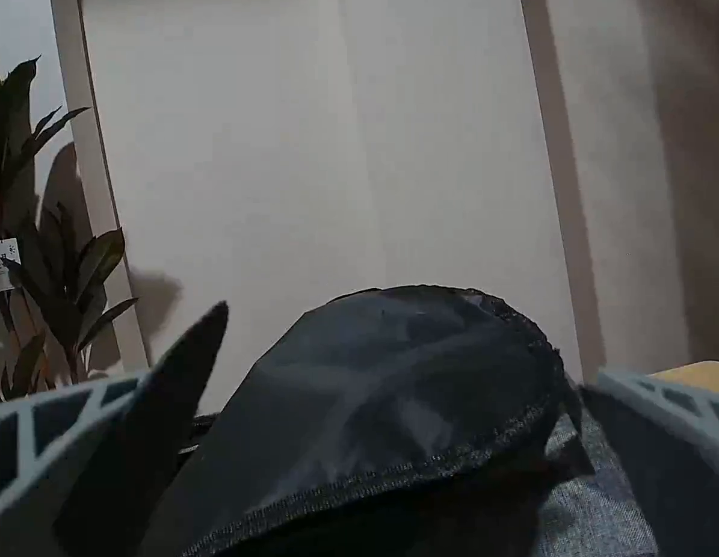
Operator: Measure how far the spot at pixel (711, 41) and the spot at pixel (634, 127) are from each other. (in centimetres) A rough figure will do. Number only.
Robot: 41
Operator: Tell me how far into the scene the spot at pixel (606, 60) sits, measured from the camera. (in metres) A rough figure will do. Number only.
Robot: 1.74
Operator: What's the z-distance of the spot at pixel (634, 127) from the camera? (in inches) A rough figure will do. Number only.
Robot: 70
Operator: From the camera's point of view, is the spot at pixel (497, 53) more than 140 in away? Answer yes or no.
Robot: No.
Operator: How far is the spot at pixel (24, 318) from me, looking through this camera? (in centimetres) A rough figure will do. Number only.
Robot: 155
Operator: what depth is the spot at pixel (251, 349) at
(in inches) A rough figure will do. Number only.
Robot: 73
